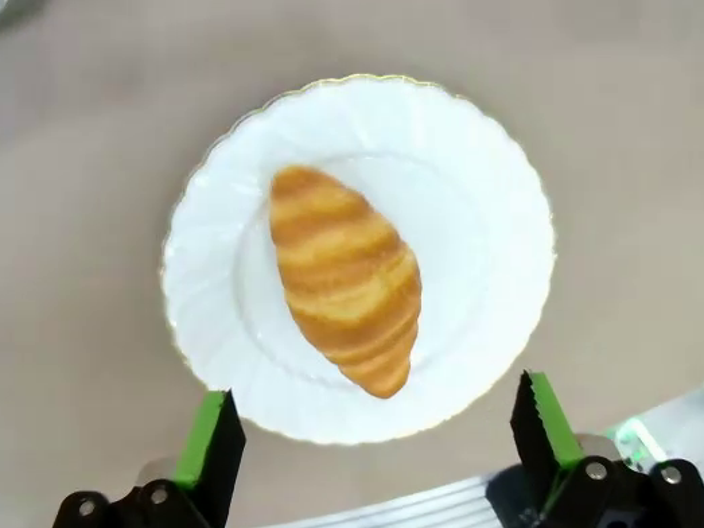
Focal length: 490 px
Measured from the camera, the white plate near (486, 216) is 266mm away.
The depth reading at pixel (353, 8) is 224mm.
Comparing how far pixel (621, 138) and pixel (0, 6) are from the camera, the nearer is pixel (0, 6).
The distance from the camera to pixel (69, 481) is 302mm.
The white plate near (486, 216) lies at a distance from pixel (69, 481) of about 349mm.
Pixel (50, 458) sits 292mm from the camera.
